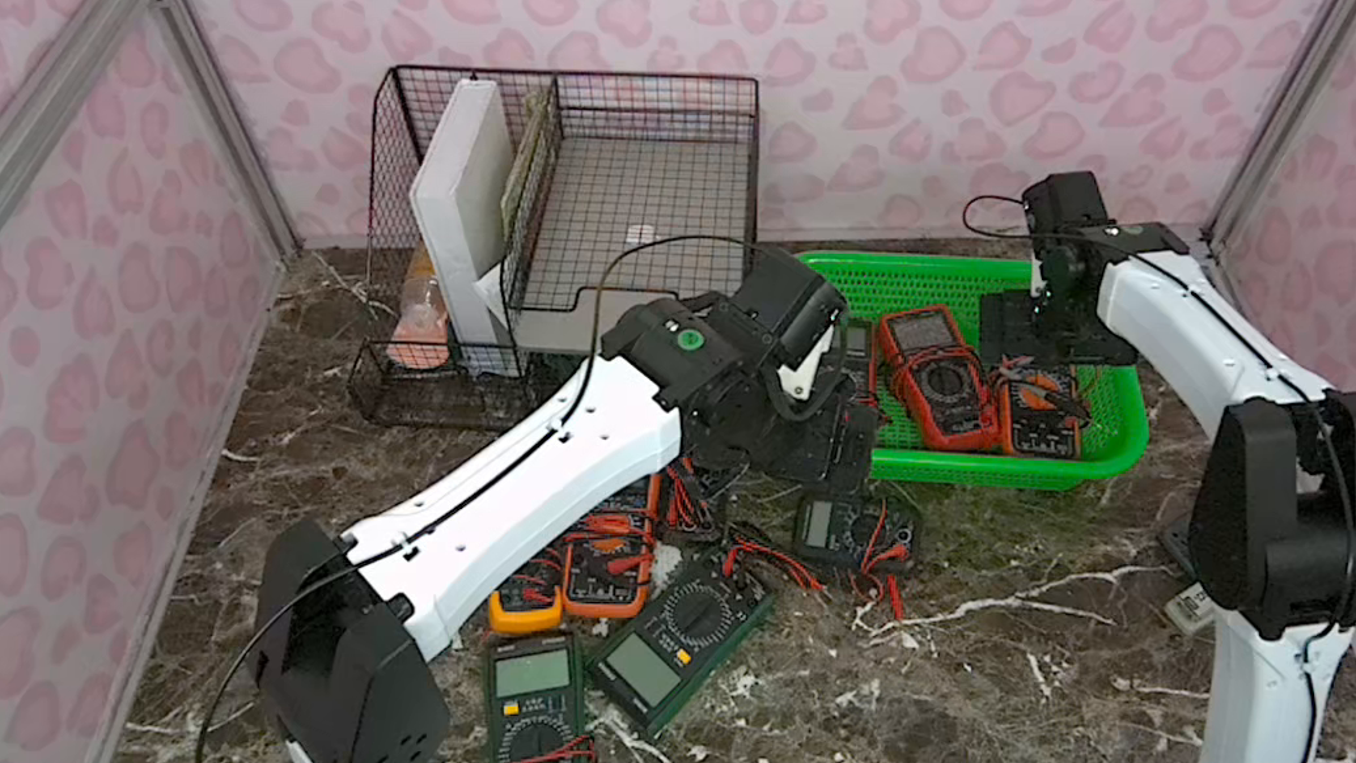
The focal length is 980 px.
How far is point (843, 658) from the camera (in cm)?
89.7
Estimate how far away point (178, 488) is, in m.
1.057
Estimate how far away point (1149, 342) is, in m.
0.679
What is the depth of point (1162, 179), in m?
1.214
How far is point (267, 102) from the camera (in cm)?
111.1
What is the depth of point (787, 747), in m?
0.845
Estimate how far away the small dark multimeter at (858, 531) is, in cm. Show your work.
Actual size ≈ 12.3 cm
Edges: (793, 520), (922, 542)
Size in pixels = √((922 − 793)² + (542 − 520)²) = 131 px
Distance = focal length × actual size ÷ size in pixels = 980 × 12.3 ÷ 131 = 92.0 cm
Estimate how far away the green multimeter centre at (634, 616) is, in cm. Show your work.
Actual size ≈ 9.9 cm
Edges: (602, 660), (665, 571)
Size in pixels = √((665 − 602)² + (660 − 571)²) = 109 px
Distance = focal length × actual size ÷ size in pixels = 980 × 9.9 ÷ 109 = 89.0 cm
